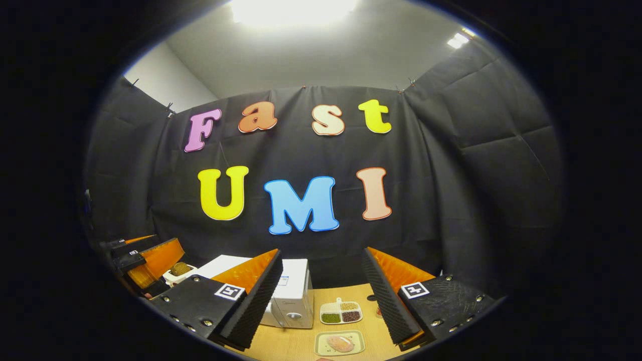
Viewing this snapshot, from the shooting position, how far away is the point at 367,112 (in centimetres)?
85.4

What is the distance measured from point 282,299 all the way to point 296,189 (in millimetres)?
548

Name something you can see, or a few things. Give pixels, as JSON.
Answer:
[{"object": "food", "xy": [339, 343]}, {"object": "worktop", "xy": [296, 346]}]

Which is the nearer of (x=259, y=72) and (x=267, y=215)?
(x=267, y=215)

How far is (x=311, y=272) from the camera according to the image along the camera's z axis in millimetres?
692

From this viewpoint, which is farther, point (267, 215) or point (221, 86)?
point (221, 86)

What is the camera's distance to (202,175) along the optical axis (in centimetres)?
70.3

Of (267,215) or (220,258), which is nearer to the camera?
(220,258)

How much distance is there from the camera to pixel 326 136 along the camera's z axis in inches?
32.11

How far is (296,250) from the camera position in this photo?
2.324 ft

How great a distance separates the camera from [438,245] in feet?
2.060

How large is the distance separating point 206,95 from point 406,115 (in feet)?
8.151

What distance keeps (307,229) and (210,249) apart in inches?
22.78

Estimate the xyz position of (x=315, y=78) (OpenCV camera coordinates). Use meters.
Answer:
(-0.080, -1.614, 1.726)

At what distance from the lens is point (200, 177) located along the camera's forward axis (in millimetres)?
698

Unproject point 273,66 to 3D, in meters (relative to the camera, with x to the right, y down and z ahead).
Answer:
(-0.608, -1.699, 1.438)

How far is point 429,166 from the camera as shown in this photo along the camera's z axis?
2.360 ft

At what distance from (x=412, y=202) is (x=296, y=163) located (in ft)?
2.139
